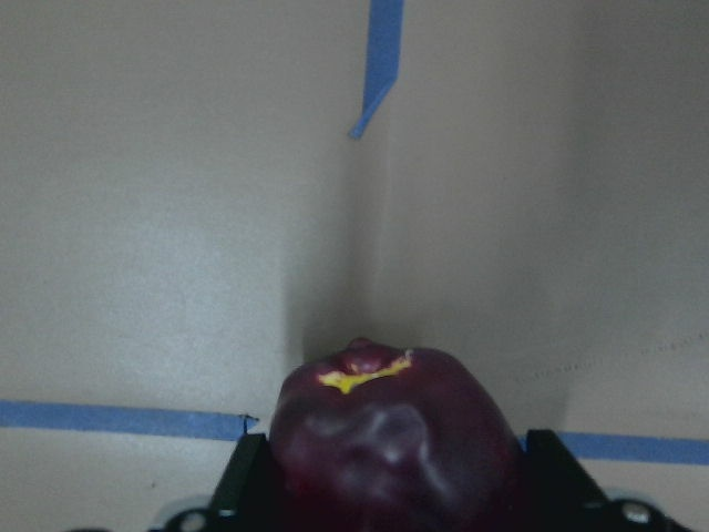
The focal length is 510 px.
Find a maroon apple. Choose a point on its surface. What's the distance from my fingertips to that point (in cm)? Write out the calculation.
Where the fingertips would meet: pixel (395, 453), depth ≈ 16.0 cm
Maroon apple: pixel (390, 440), depth ≈ 12.7 cm
Ahead = object depth − fingertip depth = 12.7 − 16.0 = -3.3 cm
Right of the fingertips ≈ -0.4 cm
Down from the fingertips ≈ -1.5 cm
Straight-line distance = √(ahead² + right² + down²) = √((-3.3)² + (-0.4)² + (-1.5)²) = 3.6 cm
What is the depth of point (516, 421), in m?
0.175
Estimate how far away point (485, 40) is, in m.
0.152
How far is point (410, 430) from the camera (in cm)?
12.7
